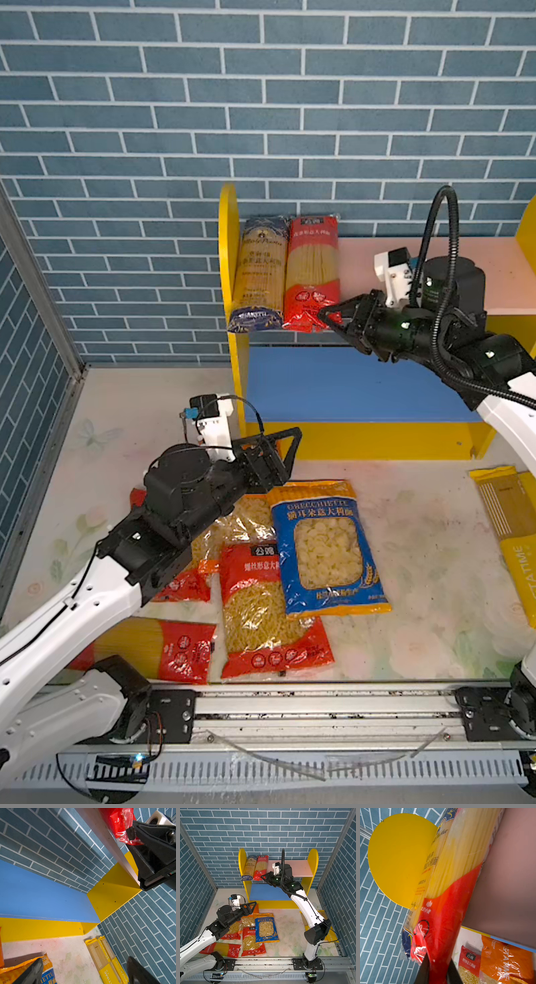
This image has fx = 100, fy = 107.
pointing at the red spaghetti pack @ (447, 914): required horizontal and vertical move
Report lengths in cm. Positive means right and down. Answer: (+0.9, -4.4)
